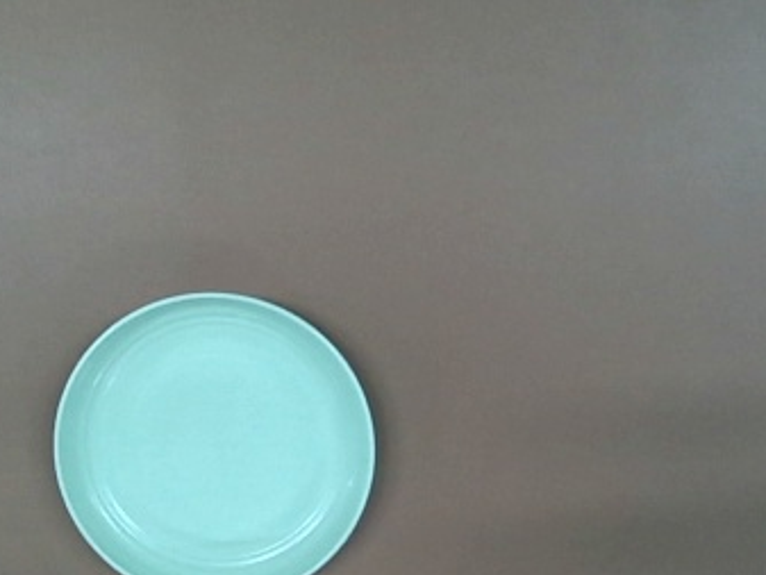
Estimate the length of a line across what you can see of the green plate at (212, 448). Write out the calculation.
Real size ≈ 20.0 cm
Edges: (53, 448), (376, 448)
Size in the image = 376 - 53 = 323 px
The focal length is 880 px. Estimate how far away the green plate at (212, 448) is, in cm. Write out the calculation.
Distance = focal length × real size / size in the image = 880 × 20.0 / 323 = 54.5 cm
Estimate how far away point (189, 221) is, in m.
0.544
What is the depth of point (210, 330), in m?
0.549
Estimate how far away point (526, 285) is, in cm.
54.8
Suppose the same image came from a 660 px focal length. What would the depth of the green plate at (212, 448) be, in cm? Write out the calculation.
Distance = focal length × real size / size in the image = 660 × 20.0 / 323 = 40.9 cm
